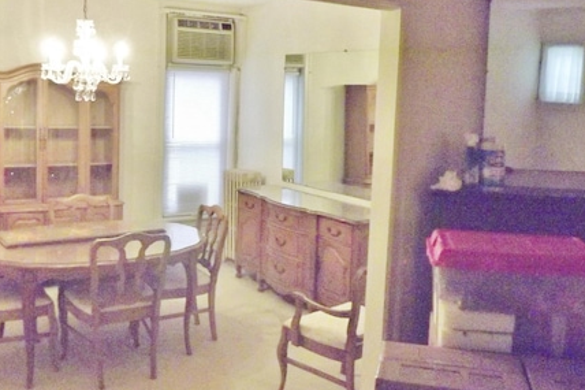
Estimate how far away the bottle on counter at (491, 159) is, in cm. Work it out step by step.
Edge pixels: (492, 137), (492, 187)
True span: about 19.5 cm
Apparent span = 187 - 137 = 50 px
Focal length: about 620 px
Distance = focal length * true span / apparent span = 620 * 19.5 / 50 = 241.8 cm
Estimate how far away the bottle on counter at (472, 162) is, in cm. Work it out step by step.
Edge pixels: (472, 132), (471, 185)
True span: about 21.1 cm
Apparent span = sqrt((472 - 471)^2 + (185 - 132)^2) = 53 px
Distance = focal length * true span / apparent span = 620 * 21.1 / 53 = 246.8 cm
